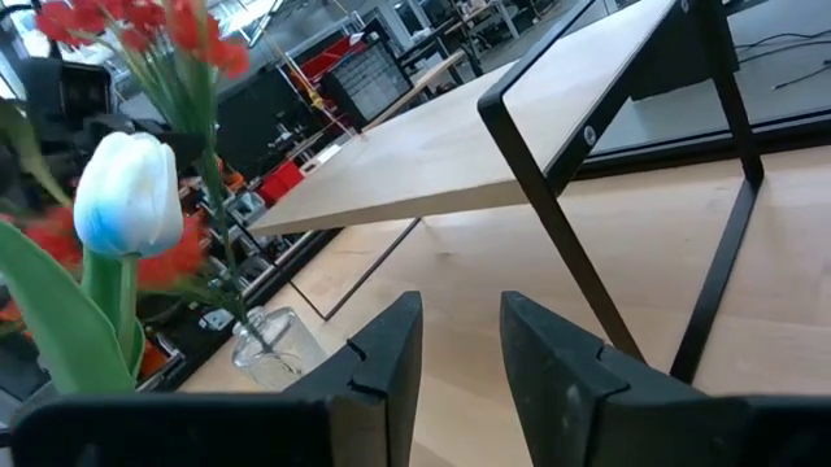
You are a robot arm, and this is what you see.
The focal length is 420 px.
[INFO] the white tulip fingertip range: 12.0cm.
